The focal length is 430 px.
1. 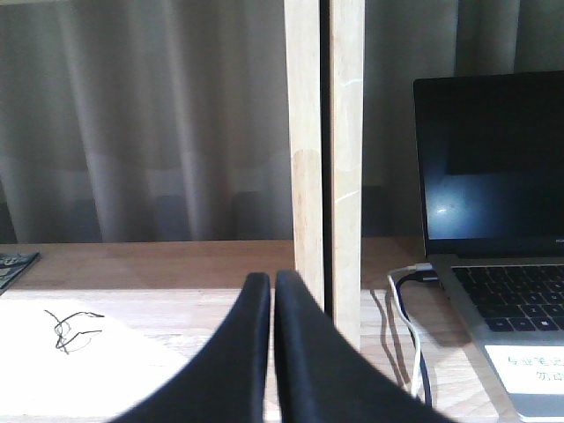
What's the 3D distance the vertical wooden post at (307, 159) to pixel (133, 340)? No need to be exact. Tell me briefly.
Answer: Roughly 256 millimeters.
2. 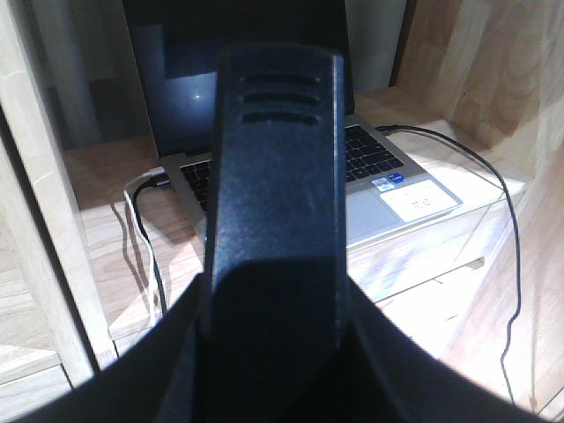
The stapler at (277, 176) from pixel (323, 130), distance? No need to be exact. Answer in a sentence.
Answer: The distance is about 15 millimeters.
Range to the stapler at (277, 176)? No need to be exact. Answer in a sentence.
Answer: Its depth is about 95 millimeters.
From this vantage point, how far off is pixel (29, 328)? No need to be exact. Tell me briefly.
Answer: Roughly 341 millimeters from the viewpoint.
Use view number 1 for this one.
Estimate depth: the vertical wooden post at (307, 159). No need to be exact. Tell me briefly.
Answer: Roughly 249 millimeters.
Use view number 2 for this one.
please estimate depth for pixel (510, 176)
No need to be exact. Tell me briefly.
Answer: 596 millimeters or so.
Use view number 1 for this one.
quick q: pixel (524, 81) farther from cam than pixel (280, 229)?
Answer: nope
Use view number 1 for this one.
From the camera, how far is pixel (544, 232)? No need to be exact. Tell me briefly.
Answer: Roughly 492 millimeters.
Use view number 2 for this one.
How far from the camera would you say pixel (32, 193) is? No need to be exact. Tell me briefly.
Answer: 285 millimeters, roughly.
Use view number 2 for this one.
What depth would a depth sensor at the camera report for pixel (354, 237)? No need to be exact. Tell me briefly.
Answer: Depth: 473 millimeters.
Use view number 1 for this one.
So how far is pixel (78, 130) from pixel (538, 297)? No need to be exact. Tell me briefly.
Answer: About 613 millimeters.
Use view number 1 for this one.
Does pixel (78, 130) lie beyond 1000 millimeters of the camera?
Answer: nope
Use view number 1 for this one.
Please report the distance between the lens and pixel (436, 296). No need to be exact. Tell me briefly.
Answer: Maybe 444 millimeters.
